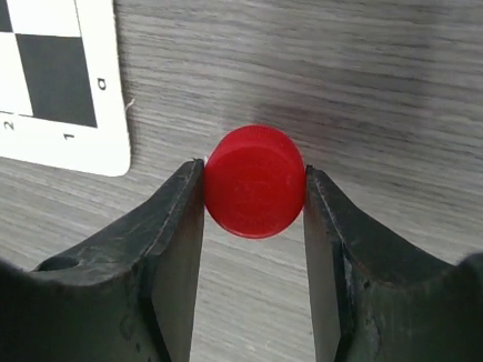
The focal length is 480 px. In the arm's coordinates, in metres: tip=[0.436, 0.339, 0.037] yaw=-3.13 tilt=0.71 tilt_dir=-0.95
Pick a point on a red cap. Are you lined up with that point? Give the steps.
Red cap: at (255, 177)
Where the gripper would land if lowered straight down: (253, 177)
Offset right in the picture ≈ 0.006 m
Offset up in the picture ≈ 0.006 m
Picture right, in the arm's axes = (cos(yaw), sin(yaw)) = (cos(-3.13), sin(-3.13)) = (-1.000, -0.012)
Picture up, in the arm's axes = (-sin(yaw), cos(yaw)) = (0.012, -1.000)
Move = offset right · picture right + offset up · picture up = 0.006 · (-1.000, -0.012) + 0.006 · (0.012, -1.000) = (-0.006, -0.006) m
New position = tip + move = (0.436, 0.339) + (-0.006, -0.006) = (0.430, 0.333) m
Distance to move = √((-0.006)² + (-0.006)²) = 0.008 m
Lined up (within 0.02 m)? 0.008 < 0.02, so yes
